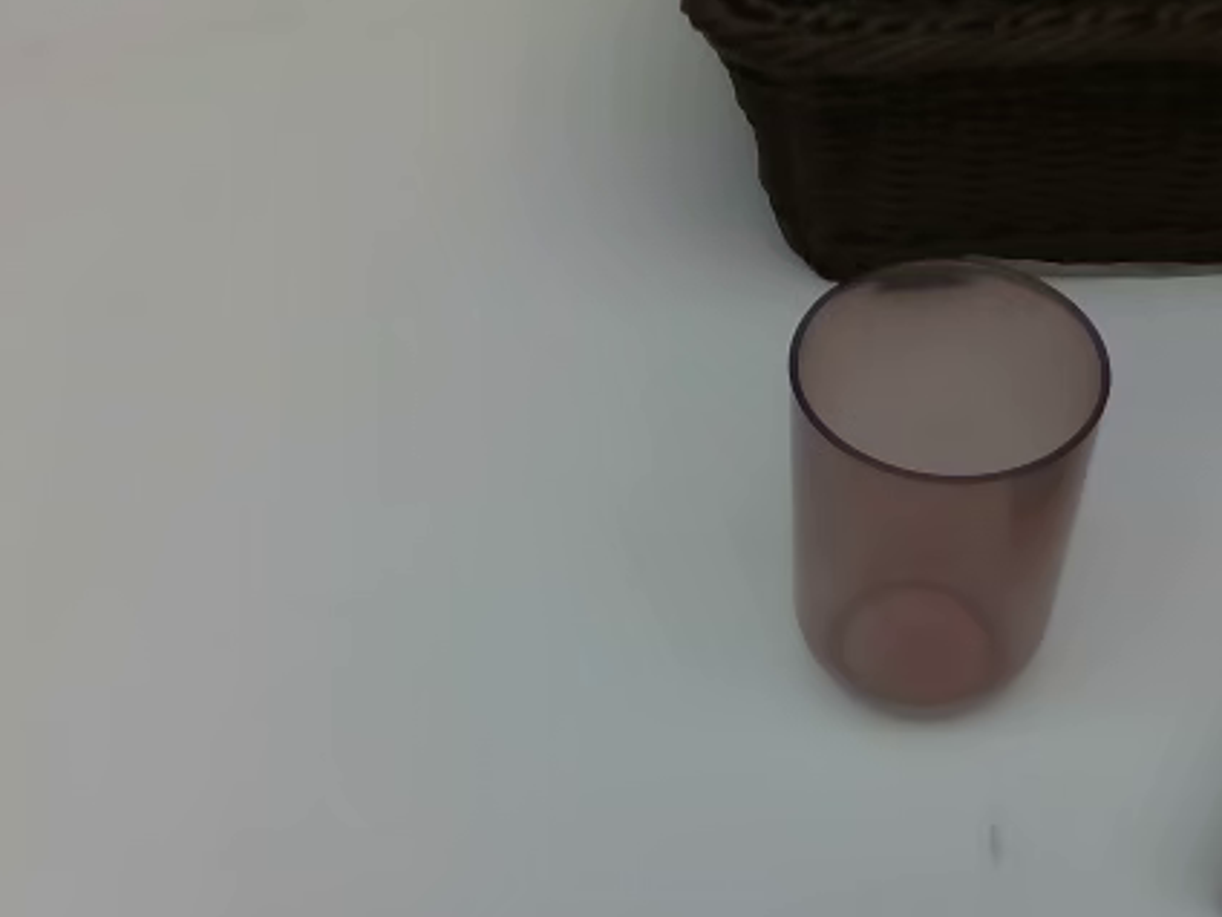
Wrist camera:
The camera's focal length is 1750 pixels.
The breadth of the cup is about 6.4 centimetres.
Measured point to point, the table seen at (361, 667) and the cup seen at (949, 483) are 17.9 centimetres apart.
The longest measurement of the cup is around 11.3 centimetres.
